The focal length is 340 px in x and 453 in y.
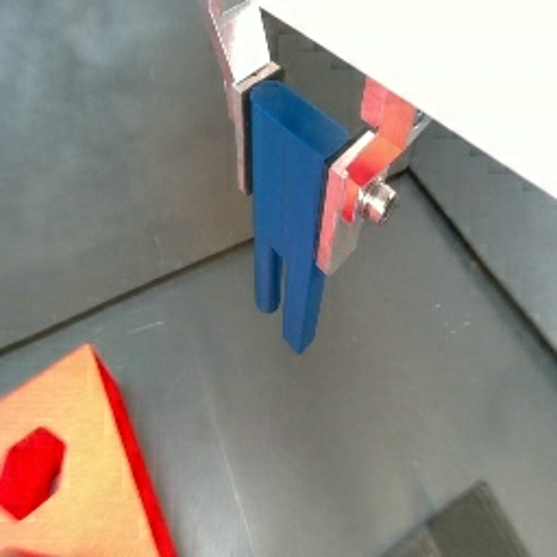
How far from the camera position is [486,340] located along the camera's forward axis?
0.272m

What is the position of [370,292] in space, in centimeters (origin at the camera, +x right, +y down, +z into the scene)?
(8.5, 0.8, 29.3)

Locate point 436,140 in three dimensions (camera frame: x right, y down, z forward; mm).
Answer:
(164, -105, 337)

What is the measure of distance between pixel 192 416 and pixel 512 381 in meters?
0.241

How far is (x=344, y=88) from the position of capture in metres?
0.317

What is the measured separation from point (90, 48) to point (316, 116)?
0.216 metres

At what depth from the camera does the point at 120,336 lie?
0.273 meters

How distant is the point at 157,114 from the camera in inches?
10.64

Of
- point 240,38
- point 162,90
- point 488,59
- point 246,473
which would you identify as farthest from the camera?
point 162,90

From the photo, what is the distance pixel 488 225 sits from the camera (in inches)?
11.72

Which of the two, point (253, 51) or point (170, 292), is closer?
point (253, 51)

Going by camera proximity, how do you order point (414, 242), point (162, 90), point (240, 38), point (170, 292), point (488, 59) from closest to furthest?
point (488, 59), point (240, 38), point (162, 90), point (170, 292), point (414, 242)

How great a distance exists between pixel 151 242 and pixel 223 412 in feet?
0.395

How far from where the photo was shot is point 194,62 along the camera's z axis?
0.273m

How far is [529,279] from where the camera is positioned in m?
0.274

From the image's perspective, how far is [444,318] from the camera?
0.282 metres

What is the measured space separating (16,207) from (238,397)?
0.194m

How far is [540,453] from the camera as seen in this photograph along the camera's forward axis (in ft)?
0.767

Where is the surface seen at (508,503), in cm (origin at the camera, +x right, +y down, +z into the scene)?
(15.4, 10.9, 22.0)

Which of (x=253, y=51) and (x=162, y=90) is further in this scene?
(x=162, y=90)

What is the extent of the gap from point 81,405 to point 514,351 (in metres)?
0.312

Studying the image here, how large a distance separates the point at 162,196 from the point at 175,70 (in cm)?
7.6

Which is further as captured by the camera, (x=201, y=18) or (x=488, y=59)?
(x=201, y=18)
